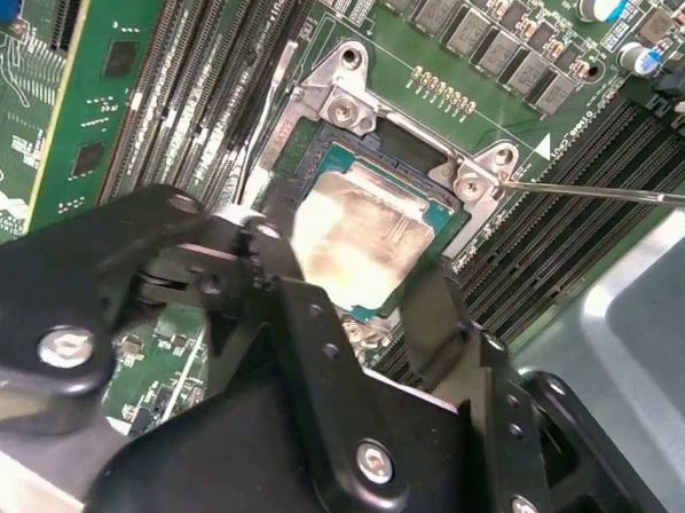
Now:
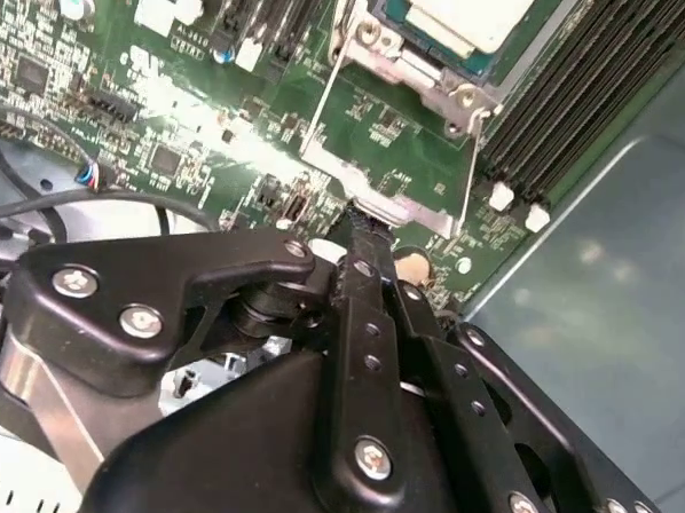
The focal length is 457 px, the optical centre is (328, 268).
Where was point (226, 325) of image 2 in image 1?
on the gripper
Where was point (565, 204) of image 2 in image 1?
hidden
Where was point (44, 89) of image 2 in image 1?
out of view
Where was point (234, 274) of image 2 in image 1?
on the gripper
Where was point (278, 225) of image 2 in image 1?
hidden
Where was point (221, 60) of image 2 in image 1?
hidden
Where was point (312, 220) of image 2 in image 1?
hidden
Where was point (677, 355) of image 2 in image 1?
out of view
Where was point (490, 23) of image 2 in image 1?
[366, 280]
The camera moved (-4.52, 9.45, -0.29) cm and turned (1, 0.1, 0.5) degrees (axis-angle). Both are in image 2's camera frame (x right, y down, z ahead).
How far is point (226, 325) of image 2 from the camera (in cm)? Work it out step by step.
In image 1: it moves with the camera, so can't triangulate
Estimated depth ≈ 10.8 cm
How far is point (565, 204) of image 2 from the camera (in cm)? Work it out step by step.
In image 1: hidden, so can't triangulate
Estimated depth ≈ 20.3 cm
